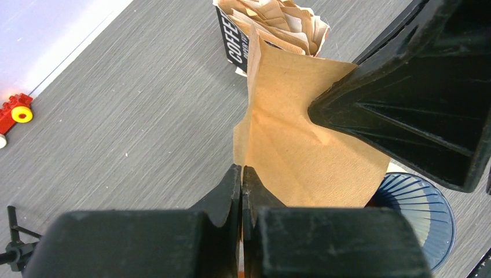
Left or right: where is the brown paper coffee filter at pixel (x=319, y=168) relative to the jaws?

Right

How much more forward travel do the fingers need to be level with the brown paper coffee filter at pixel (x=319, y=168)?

0.3 inches

